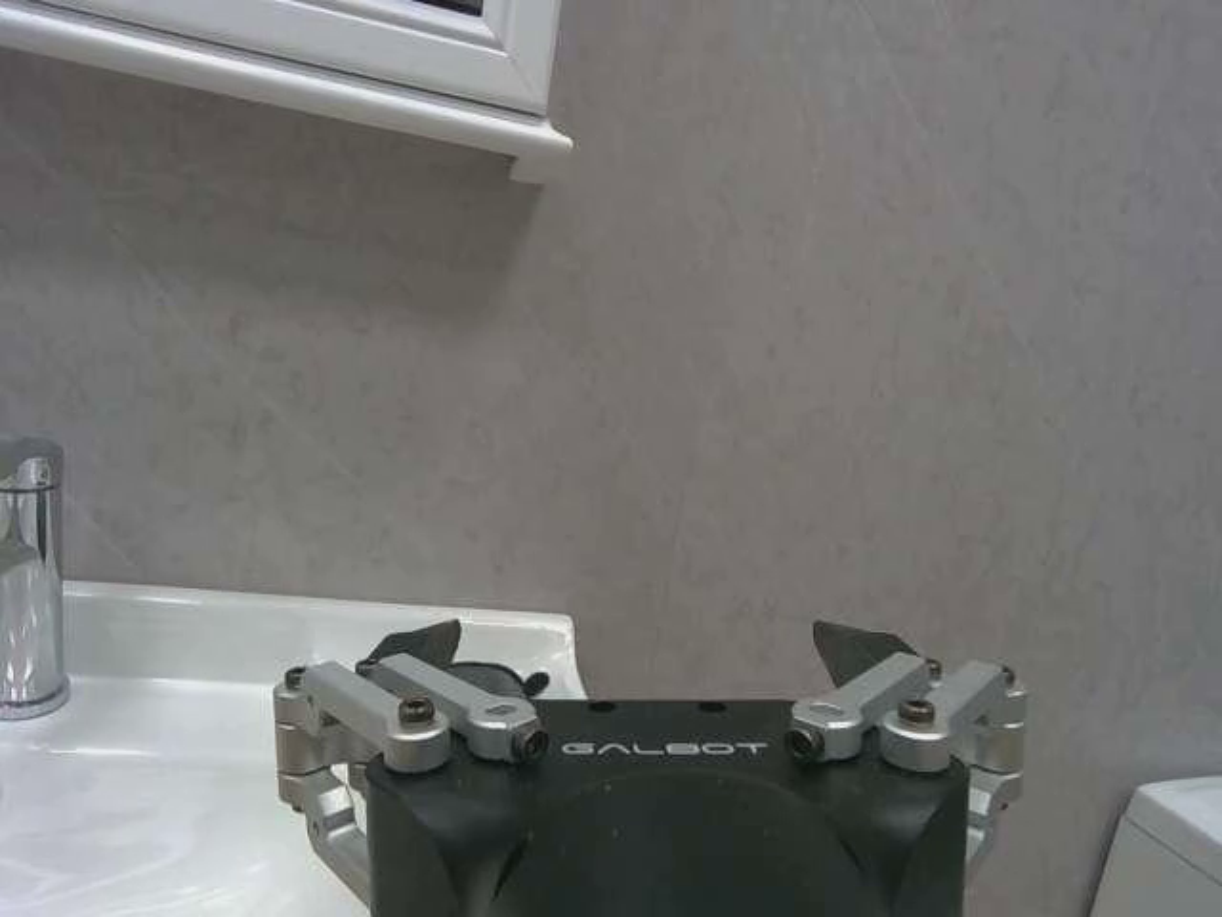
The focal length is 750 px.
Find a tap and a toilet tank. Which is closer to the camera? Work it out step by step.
Tap: at (31, 463), depth ≈ 48.2 cm
Toilet tank: at (1165, 860), depth ≈ 81.3 cm
Comparison: 48.2 < 81.3
Closer: tap
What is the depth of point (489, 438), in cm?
63.8
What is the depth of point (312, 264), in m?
0.58
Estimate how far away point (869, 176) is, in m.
0.66
